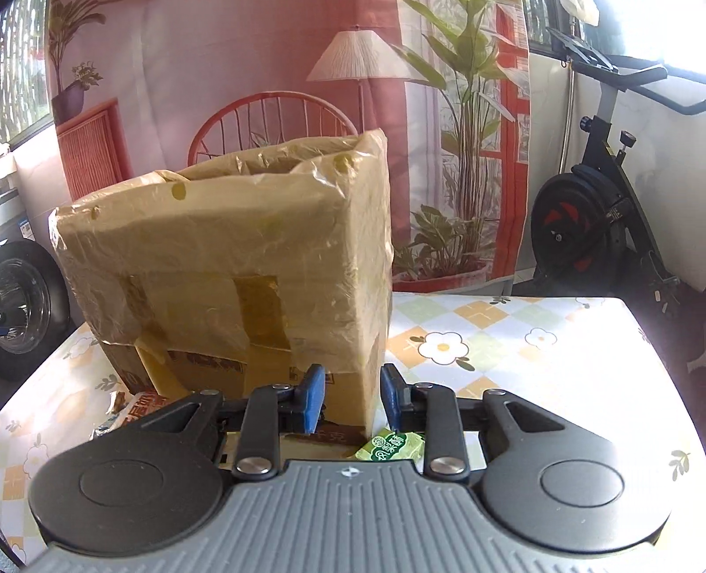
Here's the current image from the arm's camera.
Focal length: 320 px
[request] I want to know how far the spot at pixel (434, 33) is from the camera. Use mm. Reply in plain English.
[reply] The distance from the camera to the spot at pixel (434, 33) is 590 mm.
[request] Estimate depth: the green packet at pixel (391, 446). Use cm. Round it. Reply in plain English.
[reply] Measured from the camera, the green packet at pixel (391, 446) is 24 cm away.
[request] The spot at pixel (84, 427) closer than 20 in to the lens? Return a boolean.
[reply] true
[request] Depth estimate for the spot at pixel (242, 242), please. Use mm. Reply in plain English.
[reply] Along the camera's viewing axis, the spot at pixel (242, 242) is 168 mm out.
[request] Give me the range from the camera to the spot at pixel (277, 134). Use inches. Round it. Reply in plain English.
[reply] The camera is separated from the spot at pixel (277, 134) by 26 in.
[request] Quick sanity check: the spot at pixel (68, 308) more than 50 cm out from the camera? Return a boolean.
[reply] true
